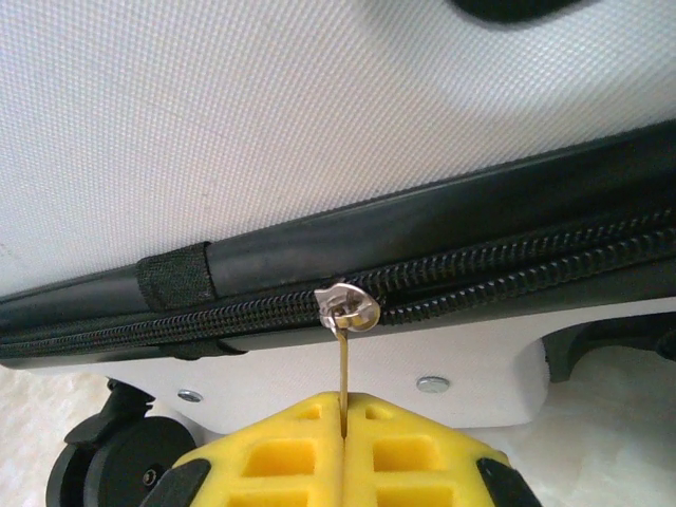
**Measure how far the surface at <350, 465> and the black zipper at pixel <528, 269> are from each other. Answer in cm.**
4.9

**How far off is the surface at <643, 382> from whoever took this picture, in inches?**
5.9

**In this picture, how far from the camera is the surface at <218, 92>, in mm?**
74

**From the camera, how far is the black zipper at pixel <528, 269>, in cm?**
8.0

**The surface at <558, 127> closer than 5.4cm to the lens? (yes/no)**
no

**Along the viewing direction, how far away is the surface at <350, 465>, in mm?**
63

